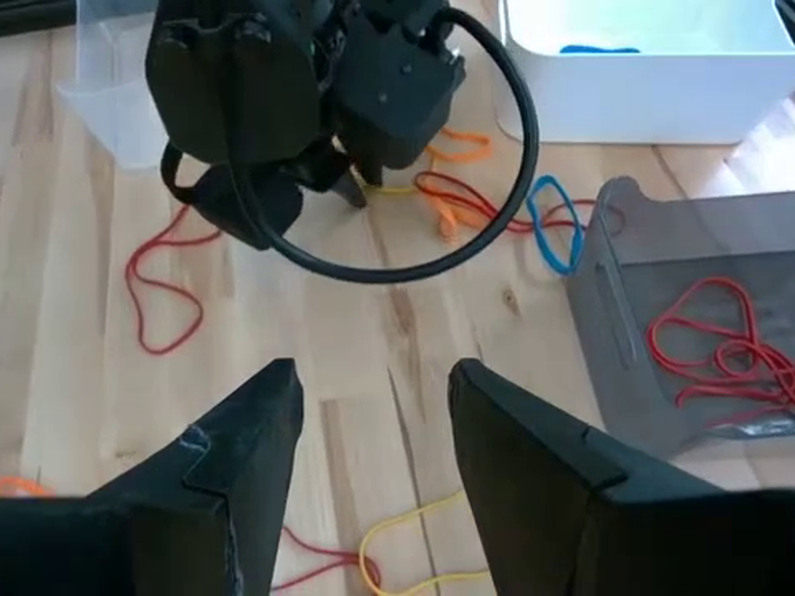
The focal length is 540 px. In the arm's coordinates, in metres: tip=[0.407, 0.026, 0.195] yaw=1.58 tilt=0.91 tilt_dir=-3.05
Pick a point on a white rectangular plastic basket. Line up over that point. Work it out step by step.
White rectangular plastic basket: at (689, 91)
Where the gripper would land: (396, 530)
Offset right in the picture ≈ 0.202 m
Offset up in the picture ≈ 0.247 m
Picture right, in the arm's axes = (cos(yaw), sin(yaw)) = (cos(1.58), sin(1.58)) = (-0.009, 1.000)
Picture up, in the arm's axes = (-sin(yaw), cos(yaw)) = (-1.000, -0.009)
Move = offset right · picture right + offset up · picture up = 0.202 · (-0.009, 1.000) + 0.247 · (-1.000, -0.009) = (-0.249, 0.200) m
Goal = tip + move = (0.407, 0.026) + (-0.249, 0.200) = (0.158, 0.226) m
Length of the move = √((-0.249)² + 0.200²) = 0.319 m
Lined up before the move (within 0.02 m)? 0.319 ≥ 0.02, so no
